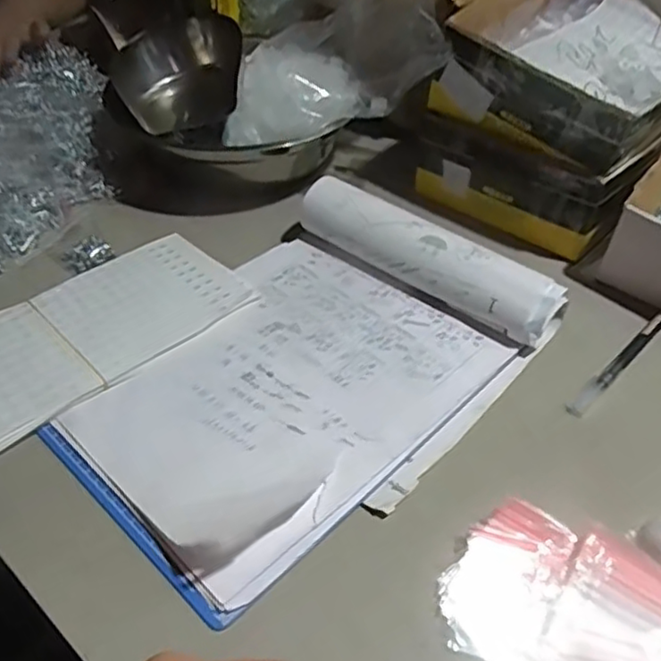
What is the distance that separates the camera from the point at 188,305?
19.45 inches

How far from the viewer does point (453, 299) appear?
1.578 ft

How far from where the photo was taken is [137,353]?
0.460 meters

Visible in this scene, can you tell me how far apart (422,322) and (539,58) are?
0.275 meters

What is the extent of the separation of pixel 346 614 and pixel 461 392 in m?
0.173

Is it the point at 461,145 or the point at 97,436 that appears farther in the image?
the point at 461,145

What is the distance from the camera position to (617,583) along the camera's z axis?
33.6 cm

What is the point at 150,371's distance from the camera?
45.1cm

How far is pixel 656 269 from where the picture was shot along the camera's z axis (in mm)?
533

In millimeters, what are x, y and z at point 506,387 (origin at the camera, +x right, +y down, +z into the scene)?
(122, 41, 451)

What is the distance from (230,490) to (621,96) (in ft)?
1.557

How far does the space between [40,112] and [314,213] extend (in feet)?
1.114

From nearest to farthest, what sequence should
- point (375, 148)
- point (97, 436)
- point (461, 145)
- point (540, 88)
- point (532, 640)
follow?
point (532, 640) → point (97, 436) → point (540, 88) → point (461, 145) → point (375, 148)

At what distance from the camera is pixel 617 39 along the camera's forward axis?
0.656m

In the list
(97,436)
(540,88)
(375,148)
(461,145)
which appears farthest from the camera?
(375,148)

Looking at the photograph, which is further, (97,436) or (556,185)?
(556,185)

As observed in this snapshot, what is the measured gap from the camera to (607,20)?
67.4 cm

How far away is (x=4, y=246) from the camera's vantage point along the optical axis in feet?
1.852

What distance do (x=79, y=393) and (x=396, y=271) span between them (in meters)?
0.250

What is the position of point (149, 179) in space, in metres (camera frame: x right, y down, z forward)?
(-0.169, -0.139, 0.605)

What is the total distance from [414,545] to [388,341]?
16.0cm

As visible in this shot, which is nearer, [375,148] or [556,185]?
[556,185]

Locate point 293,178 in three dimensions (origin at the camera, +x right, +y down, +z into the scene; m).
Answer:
(-0.037, -0.145, 0.638)
